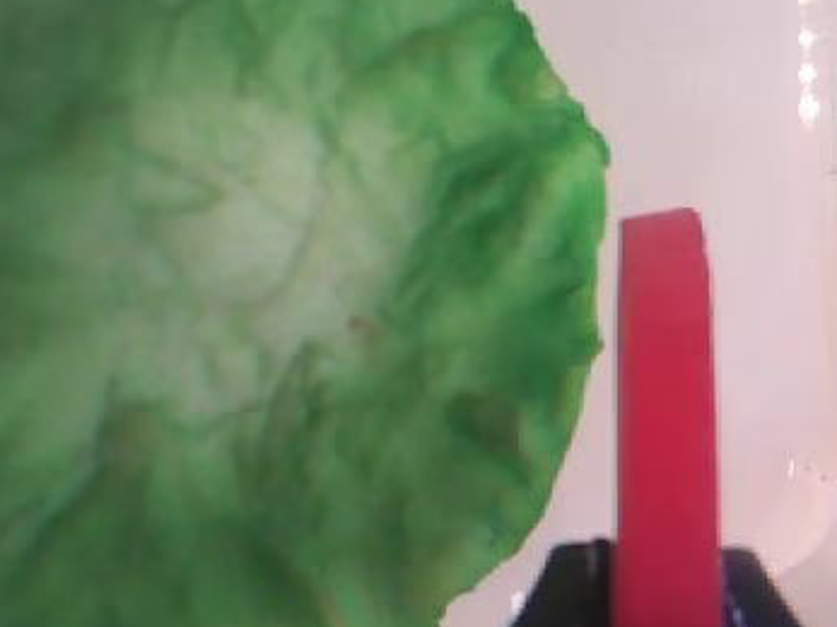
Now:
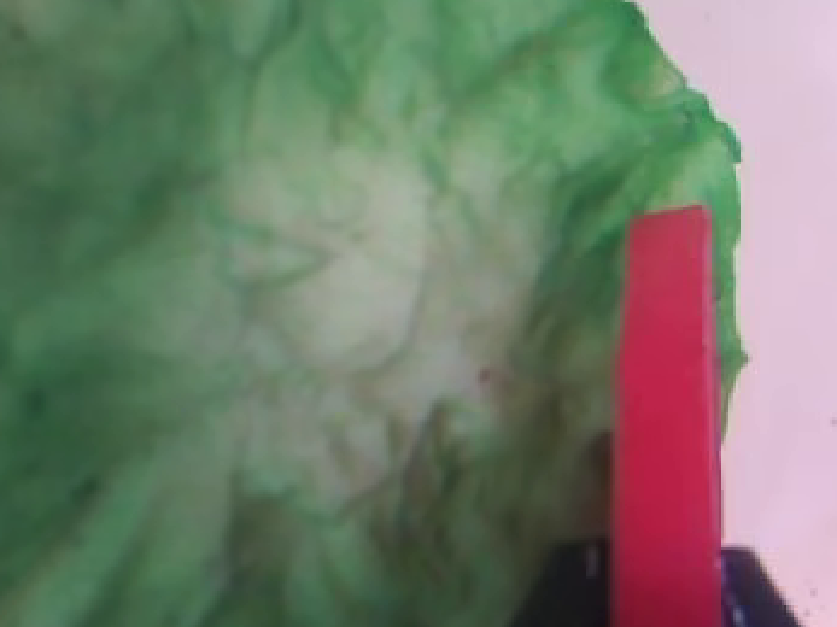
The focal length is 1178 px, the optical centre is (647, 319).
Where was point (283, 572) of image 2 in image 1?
[148, 474]
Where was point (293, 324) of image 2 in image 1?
[182, 250]
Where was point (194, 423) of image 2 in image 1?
[80, 326]
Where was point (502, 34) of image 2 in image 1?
[403, 19]
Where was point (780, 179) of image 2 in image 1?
[659, 190]
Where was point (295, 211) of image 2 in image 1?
[195, 149]
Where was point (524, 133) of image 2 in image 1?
[415, 110]
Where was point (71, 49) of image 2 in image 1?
out of view
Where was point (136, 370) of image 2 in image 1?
[32, 271]
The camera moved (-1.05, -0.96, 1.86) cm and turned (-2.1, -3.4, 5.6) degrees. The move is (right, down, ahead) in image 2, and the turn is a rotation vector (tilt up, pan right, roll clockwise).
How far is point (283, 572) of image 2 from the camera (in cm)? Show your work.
Match in image 1: (148, 474)
Lens distortion: small
Without the rotation = (148, 474) rotated by (2.1, 3.4, -5.6) degrees = (245, 471)
Parallax in y = 471 - 572 = -101 px
Pixels from centre = 471 - 319 = 152 px
Depth = (focal length * move down - pixels from centre * move ahead) / parallax = (1178 * (-0.96) - 152 * 1.86) / (-101) = (-1130.88 - 282.72) / (-101) = -1413.6 / (-101) = 14.0 cm
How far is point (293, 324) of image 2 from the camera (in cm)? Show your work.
Match in image 1: (182, 250)
Lens distortion: small
Without the rotation = (182, 250) rotated by (2.1, 3.4, -5.6) degrees = (254, 250)
Parallax in y = 250 - 324 = -74 px
Pixels from centre = 250 - 319 = -69 px
Depth = (focal length * move down - pixels from centre * move ahead) / parallax = (1178 * (-0.96) - (-69) * 1.86) / (-74) = (-1130.88 - (-128.34)) / (-74) = -1002.54 / (-74) = 13.5 cm
